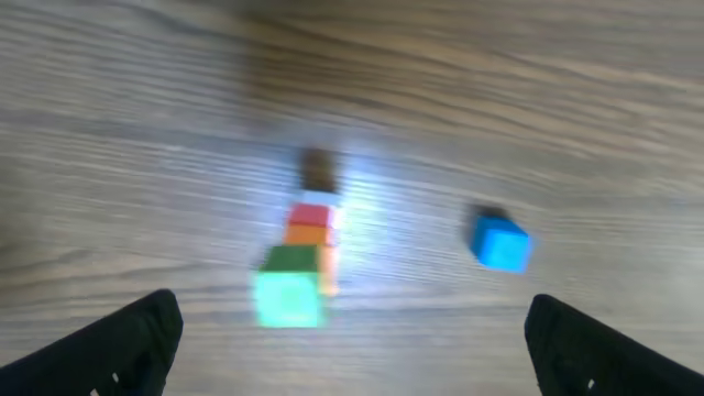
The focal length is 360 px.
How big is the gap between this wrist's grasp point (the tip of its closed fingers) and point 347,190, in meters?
0.145

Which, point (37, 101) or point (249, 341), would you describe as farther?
point (249, 341)

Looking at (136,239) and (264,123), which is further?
(136,239)

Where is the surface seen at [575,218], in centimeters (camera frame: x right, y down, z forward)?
(15.6, 1.1, 24.8)

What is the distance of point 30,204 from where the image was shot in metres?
0.239

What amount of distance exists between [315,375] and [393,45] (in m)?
0.248

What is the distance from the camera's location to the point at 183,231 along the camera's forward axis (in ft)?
0.809

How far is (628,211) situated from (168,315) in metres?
0.286

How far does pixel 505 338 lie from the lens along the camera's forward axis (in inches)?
10.91

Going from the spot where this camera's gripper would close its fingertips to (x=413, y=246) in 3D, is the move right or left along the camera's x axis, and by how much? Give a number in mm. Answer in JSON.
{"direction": "right", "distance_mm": 44}

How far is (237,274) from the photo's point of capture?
10.13 inches

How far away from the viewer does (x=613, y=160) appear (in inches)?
9.34

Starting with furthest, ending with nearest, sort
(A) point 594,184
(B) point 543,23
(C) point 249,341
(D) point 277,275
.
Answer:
(C) point 249,341 → (A) point 594,184 → (B) point 543,23 → (D) point 277,275

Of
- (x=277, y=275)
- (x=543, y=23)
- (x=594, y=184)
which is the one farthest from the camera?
(x=594, y=184)

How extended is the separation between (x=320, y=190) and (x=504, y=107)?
0.419ft

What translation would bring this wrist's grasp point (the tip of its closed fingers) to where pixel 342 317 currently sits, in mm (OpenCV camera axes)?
(-6, 56, 170)

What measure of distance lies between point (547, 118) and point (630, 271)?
0.135m

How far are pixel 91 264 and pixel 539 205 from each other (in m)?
0.315

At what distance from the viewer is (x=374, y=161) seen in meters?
0.233

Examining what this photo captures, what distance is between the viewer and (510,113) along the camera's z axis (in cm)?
22.5

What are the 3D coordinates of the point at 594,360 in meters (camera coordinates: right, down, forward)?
(0.049, 0.032, 0.072)

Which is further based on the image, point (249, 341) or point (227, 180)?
point (249, 341)

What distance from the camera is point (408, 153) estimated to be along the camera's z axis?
0.761ft

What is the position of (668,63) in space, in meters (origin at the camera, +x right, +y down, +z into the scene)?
(0.196, -0.086, 0.221)

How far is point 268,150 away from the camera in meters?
0.231

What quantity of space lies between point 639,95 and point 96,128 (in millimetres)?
344

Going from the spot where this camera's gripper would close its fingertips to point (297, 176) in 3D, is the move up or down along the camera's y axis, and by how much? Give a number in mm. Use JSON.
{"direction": "up", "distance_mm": 47}
